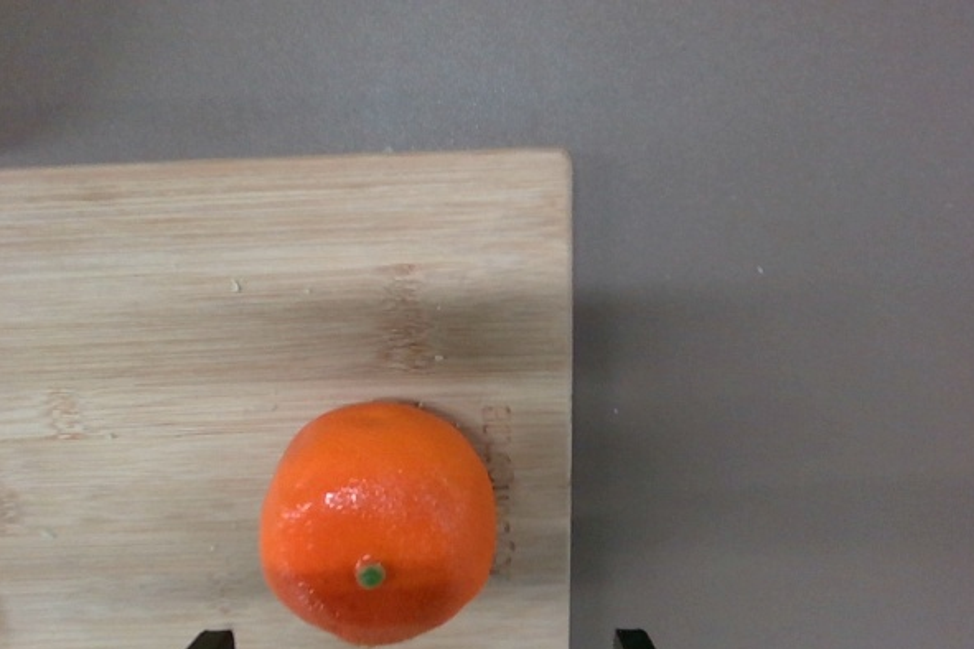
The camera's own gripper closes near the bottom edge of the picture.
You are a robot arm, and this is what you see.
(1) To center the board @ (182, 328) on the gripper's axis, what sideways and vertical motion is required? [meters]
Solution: Shift 0.085 m left and 0.082 m up.
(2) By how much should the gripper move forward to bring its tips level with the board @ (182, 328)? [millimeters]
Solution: About 57 mm.
